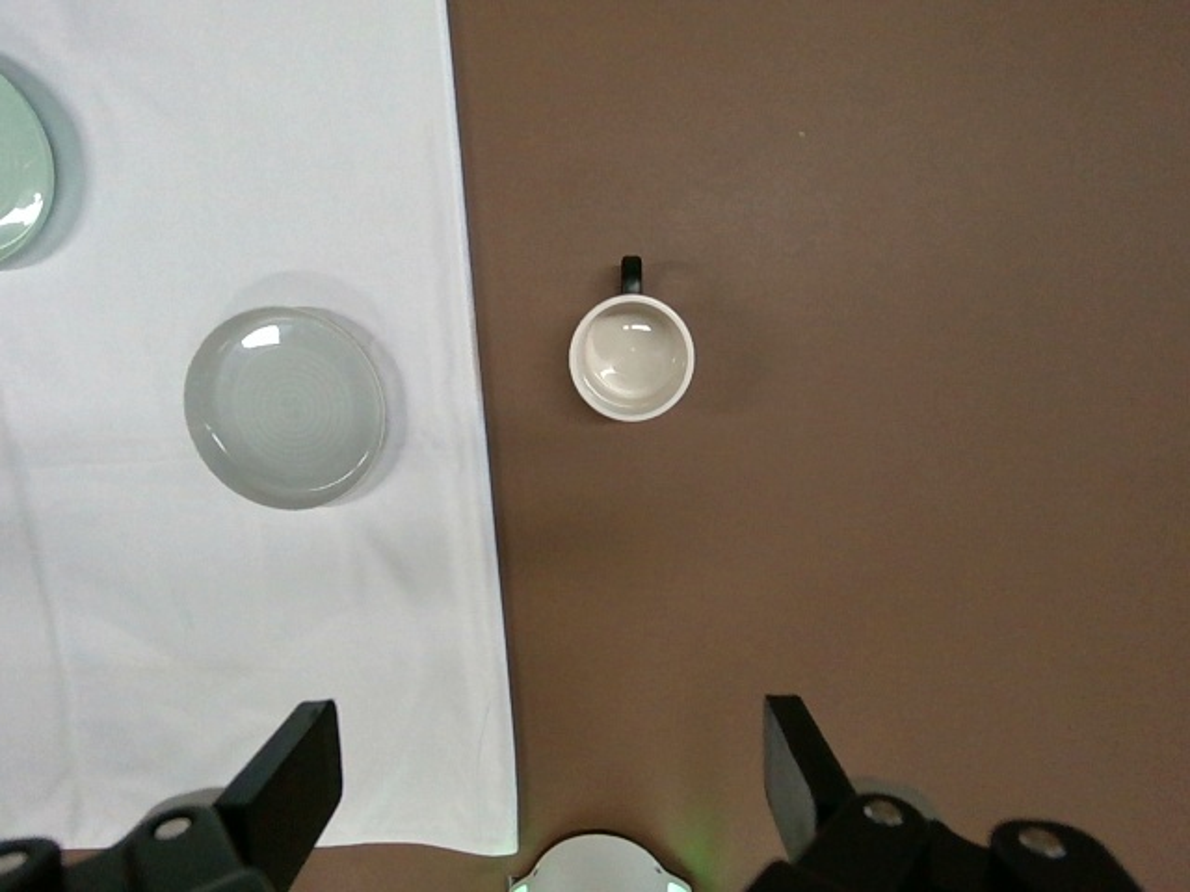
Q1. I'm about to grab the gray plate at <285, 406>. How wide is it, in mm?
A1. 186 millimeters.

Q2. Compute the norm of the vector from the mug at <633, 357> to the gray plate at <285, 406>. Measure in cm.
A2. 31.7 centimeters.

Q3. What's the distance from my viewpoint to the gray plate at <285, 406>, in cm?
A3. 64.9 centimeters.

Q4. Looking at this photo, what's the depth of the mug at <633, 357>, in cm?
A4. 62.5 centimeters.

